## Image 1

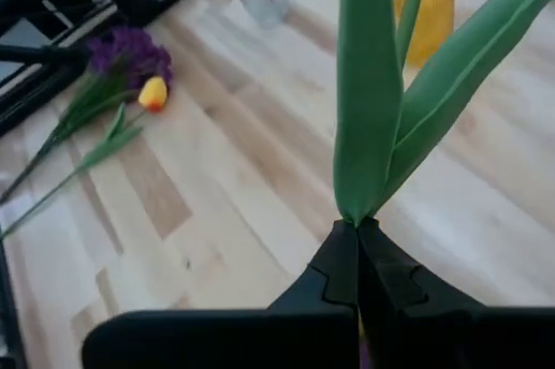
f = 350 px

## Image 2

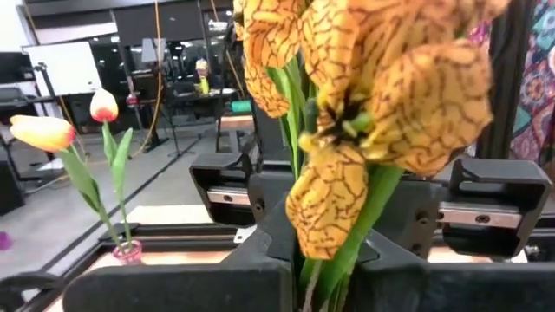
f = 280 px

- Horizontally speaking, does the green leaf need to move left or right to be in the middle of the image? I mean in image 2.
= right
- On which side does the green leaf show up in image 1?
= right
